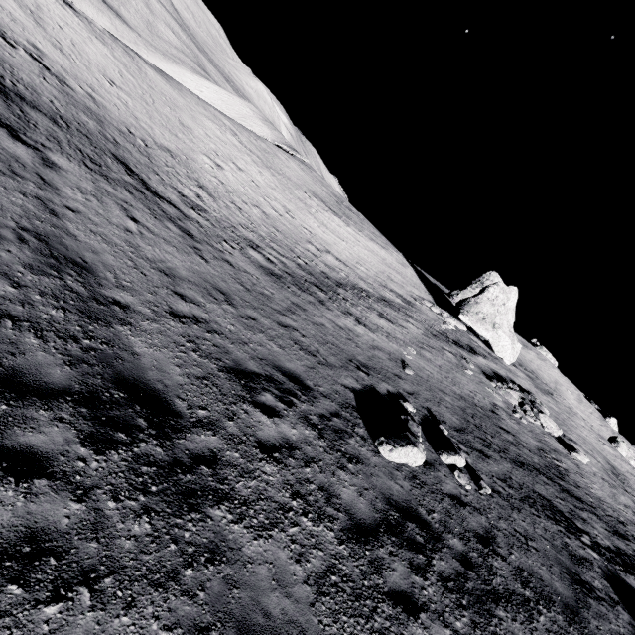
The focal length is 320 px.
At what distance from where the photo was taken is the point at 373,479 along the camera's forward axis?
731 cm

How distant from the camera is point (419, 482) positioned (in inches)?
326

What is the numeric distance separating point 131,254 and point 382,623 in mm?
10068

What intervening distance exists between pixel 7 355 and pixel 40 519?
2.56 meters

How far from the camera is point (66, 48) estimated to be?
1869cm

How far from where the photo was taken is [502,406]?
18.0 m

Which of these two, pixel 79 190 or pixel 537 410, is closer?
pixel 79 190

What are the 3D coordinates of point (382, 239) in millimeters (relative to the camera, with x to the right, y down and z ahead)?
(9153, -10970, 44719)

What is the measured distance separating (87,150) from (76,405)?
42.0ft

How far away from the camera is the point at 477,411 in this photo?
15516mm

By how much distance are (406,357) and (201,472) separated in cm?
1318

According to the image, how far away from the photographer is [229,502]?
16.1 feet

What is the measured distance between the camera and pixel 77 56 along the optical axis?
62.6 feet

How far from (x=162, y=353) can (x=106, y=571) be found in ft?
13.1

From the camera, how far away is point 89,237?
855 cm

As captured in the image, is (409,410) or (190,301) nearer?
(190,301)

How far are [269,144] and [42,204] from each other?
3698 cm

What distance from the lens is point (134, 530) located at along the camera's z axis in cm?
384

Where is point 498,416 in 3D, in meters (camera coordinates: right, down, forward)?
(9.42, 5.14, 16.52)

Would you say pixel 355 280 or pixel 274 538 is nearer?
pixel 274 538

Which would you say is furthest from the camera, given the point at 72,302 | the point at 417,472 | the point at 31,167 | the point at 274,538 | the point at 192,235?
the point at 192,235

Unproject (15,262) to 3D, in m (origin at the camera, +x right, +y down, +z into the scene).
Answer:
(-5.83, -1.06, 6.12)

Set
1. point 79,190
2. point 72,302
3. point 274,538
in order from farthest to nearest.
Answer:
point 79,190 > point 72,302 > point 274,538
